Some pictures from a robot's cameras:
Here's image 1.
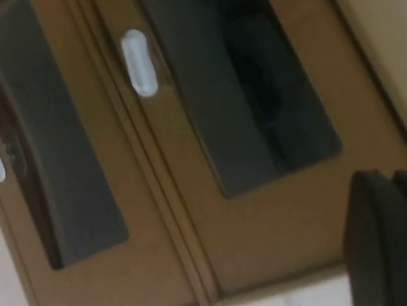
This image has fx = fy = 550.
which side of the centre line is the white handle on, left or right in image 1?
left
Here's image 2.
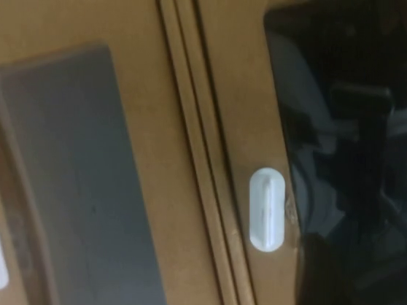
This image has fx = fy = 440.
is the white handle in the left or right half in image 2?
right
